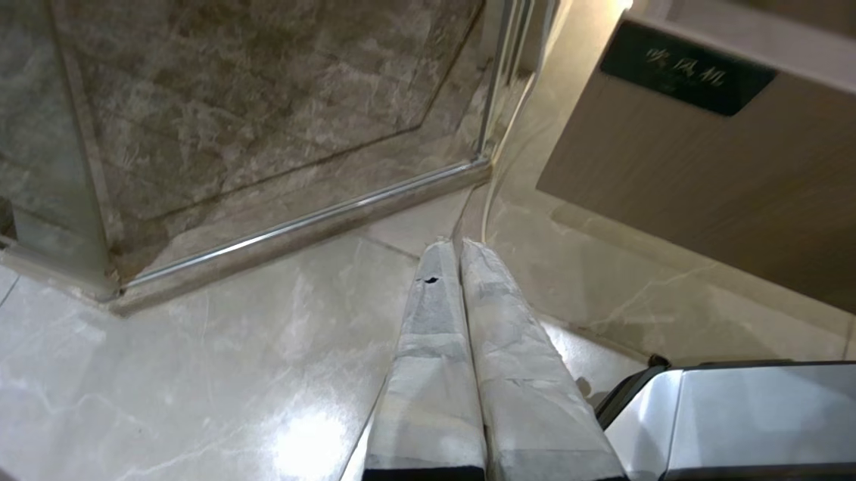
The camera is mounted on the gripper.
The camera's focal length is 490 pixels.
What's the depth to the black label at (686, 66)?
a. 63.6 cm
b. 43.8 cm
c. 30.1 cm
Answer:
c. 30.1 cm
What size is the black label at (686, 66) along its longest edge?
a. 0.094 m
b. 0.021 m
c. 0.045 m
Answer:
a. 0.094 m
